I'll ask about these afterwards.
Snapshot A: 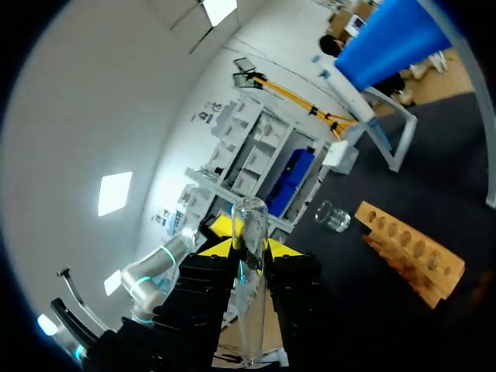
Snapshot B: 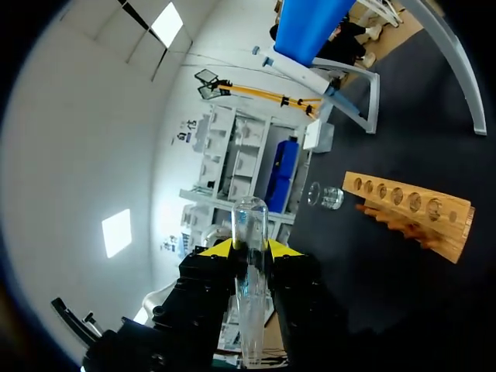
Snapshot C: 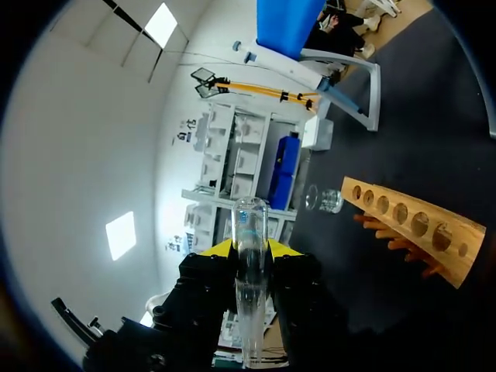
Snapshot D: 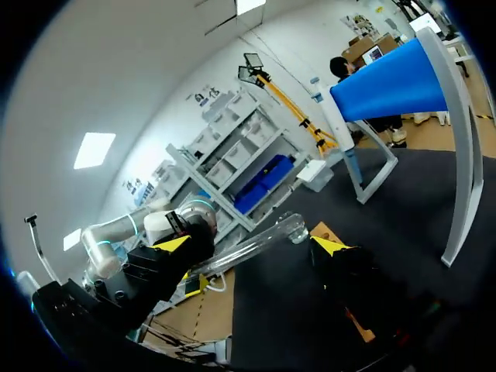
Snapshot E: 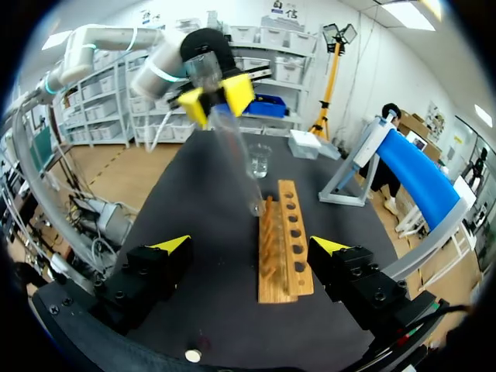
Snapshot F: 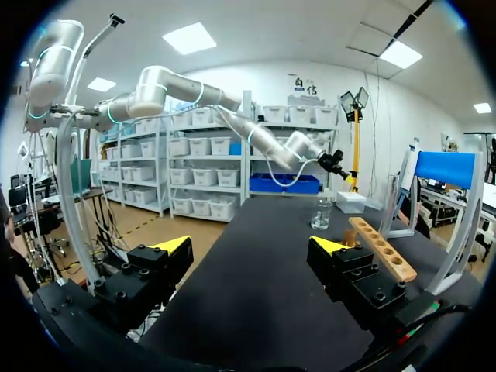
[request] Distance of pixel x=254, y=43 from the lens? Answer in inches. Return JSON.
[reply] {"result_in": 68.5}
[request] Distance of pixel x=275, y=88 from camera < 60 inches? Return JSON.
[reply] {"result": false}
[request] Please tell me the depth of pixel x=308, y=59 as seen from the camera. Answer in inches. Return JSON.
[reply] {"result_in": 79.4}
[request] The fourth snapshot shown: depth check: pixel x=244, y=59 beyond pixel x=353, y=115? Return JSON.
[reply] {"result": true}
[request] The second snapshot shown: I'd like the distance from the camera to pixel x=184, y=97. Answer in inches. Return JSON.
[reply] {"result_in": 89.4}
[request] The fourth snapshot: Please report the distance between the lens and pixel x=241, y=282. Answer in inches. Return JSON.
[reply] {"result_in": 19.4}
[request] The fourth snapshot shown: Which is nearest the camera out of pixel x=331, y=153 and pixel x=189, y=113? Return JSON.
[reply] {"result": "pixel x=331, y=153"}
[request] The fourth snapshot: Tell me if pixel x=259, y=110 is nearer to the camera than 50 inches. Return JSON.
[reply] {"result": false}
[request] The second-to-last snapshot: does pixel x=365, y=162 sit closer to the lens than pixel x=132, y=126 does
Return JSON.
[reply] {"result": true}
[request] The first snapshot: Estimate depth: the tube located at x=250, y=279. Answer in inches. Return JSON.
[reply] {"result_in": 3.8}
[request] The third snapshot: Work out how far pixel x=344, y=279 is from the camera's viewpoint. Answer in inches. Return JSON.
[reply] {"result_in": 10.3}
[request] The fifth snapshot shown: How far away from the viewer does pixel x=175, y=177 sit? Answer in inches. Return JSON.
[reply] {"result_in": 18.1}
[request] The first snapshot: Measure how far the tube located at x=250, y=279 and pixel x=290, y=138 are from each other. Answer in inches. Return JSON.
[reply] {"result_in": 93.9}
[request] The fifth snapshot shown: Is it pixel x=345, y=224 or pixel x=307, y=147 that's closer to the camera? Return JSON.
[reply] {"result": "pixel x=345, y=224"}
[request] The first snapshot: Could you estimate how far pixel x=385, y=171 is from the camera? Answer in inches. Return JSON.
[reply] {"result_in": 12.5}
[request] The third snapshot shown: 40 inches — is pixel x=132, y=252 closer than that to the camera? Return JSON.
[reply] {"result": false}
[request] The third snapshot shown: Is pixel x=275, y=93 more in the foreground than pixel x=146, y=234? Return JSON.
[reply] {"result": true}
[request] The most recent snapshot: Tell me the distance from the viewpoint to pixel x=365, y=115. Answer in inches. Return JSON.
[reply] {"result_in": 79.6}
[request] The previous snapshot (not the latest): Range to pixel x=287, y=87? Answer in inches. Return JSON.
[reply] {"result_in": 80.1}
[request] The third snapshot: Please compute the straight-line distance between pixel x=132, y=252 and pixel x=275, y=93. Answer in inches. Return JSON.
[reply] {"result_in": 123.5}
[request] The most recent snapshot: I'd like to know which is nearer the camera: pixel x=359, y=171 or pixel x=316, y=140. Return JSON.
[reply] {"result": "pixel x=316, y=140"}
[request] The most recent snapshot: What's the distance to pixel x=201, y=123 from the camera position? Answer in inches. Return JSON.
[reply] {"result_in": 82.0}
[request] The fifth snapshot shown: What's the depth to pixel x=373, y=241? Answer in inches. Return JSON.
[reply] {"result_in": 12.9}
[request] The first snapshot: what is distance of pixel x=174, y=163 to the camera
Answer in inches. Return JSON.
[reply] {"result_in": 98.5}
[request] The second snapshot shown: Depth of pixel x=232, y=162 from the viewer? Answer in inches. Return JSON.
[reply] {"result_in": 89.3}
